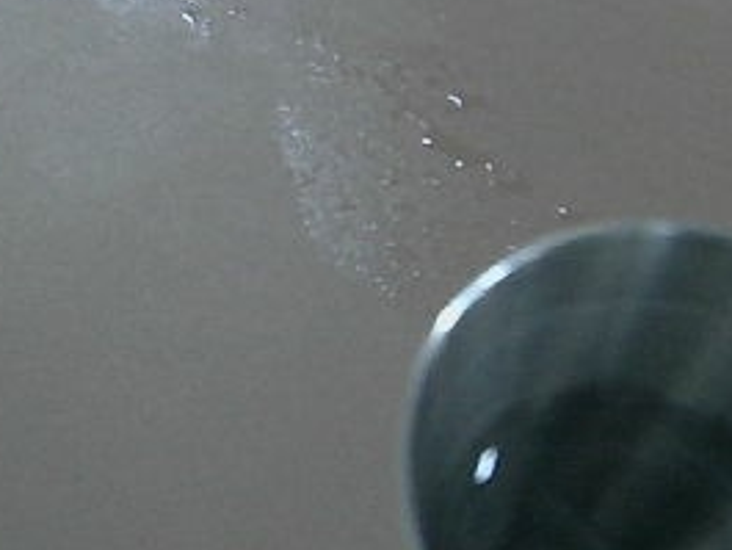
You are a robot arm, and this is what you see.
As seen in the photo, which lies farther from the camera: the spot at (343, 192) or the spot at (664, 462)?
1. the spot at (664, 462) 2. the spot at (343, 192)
2
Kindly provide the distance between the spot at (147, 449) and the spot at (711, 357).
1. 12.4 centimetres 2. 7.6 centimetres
1
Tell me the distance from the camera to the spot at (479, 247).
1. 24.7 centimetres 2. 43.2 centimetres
1
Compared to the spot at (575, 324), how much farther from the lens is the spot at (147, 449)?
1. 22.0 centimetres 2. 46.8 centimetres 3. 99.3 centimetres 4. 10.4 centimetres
4
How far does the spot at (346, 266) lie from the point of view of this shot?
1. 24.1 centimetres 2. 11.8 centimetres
1
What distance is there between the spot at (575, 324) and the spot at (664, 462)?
1.8 centimetres
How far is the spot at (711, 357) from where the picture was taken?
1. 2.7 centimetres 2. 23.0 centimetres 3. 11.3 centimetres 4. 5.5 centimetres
3
